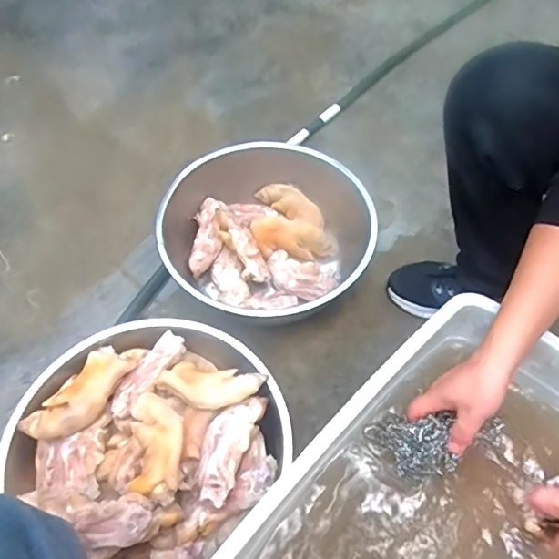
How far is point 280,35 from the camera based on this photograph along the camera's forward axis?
138.2 centimetres

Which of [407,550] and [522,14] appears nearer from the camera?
[407,550]

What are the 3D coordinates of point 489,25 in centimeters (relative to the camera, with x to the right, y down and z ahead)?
(55.7, -67.3, 140.6)

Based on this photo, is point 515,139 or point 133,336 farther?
point 133,336

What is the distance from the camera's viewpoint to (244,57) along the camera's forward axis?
134.0 cm

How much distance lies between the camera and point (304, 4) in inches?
57.99

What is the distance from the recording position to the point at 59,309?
993mm

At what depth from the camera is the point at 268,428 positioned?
2.453 ft

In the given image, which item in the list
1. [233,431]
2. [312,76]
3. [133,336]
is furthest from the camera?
[312,76]

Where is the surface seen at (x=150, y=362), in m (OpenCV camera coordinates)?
(-0.193, 0.125, 0.794)

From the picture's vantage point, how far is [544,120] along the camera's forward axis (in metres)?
0.570

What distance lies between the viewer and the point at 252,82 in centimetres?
130.5

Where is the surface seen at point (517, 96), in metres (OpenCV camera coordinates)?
(0.255, -0.196, 0.568)

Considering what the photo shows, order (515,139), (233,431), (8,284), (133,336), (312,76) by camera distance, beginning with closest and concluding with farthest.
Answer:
(515,139) → (233,431) → (133,336) → (8,284) → (312,76)

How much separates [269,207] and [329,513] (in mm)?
624

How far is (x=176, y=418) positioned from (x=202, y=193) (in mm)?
482

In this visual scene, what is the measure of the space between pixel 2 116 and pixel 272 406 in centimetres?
98.8

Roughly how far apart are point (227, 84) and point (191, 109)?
0.388 ft

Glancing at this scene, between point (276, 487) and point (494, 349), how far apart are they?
285mm

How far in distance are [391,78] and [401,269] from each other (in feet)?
1.886

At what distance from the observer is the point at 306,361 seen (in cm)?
92.3

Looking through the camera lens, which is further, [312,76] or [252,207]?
[312,76]

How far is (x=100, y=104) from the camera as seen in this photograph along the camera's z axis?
51.39 inches
